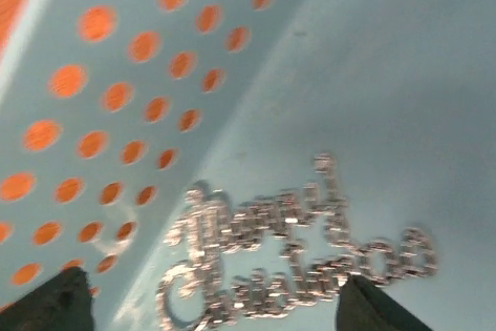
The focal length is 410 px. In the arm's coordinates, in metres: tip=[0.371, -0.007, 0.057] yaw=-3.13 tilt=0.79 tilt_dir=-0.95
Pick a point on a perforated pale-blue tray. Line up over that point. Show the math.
Perforated pale-blue tray: at (215, 40)
Where the gripper would land: (290, 264)
Error right in the picture ≈ -0.008 m
Error up in the picture ≈ 0.067 m
Picture right, in the arm's axes = (cos(yaw), sin(yaw)) = (cos(-3.13), sin(-3.13)) = (-1.000, -0.012)
Picture up, in the arm's axes = (-sin(yaw), cos(yaw)) = (0.012, -1.000)
Move = error right × picture right + error up × picture up = -0.008 × (-1.000, -0.012) + 0.067 × (0.012, -1.000) = (0.009, -0.067) m
Goal = tip + move = (0.371, -0.007) + (0.009, -0.067) = (0.380, -0.074) m
Length of the move = √(0.009² + (-0.067)²) = 0.068 m
Lined up to begin with (within 0.02 m)? 0.068 ≥ 0.02, so no
